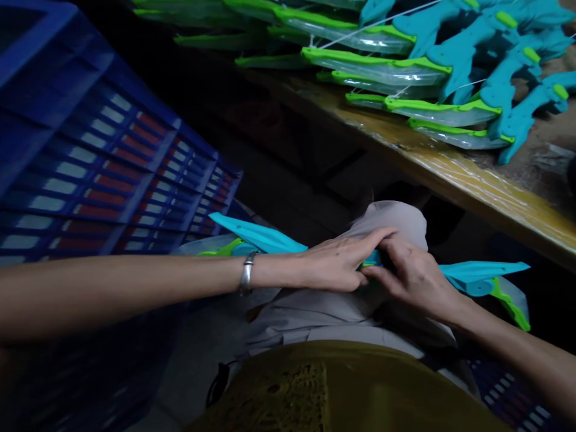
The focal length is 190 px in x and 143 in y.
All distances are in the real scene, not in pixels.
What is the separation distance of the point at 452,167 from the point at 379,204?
0.512 feet

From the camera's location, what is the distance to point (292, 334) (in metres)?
0.286

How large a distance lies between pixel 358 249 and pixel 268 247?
0.382 feet

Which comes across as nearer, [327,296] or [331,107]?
[327,296]

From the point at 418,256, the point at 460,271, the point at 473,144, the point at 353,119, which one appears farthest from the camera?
the point at 353,119

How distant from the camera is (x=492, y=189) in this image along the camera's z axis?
0.226 meters

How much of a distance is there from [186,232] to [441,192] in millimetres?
562

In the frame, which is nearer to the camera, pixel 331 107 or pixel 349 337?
pixel 349 337

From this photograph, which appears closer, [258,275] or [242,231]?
[258,275]

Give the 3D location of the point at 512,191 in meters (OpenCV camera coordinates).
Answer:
(0.365, -0.055, 0.217)

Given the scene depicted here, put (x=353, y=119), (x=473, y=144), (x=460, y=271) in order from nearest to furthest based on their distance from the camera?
(x=460, y=271) → (x=473, y=144) → (x=353, y=119)

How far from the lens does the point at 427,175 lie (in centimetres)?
27.4

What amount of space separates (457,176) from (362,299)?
313mm

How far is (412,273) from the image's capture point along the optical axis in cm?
17.4

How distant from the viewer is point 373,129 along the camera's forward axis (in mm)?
312

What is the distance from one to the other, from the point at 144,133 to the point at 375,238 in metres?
0.441

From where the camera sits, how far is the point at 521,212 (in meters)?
0.203

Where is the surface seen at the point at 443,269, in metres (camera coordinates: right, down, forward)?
(0.215, 0.103, 0.217)

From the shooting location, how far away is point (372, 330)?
10.36 inches

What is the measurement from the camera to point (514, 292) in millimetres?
200

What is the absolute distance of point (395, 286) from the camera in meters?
0.192

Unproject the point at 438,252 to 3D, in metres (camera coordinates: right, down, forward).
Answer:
(0.755, 0.251, 0.797)

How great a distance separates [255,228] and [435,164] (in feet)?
1.024
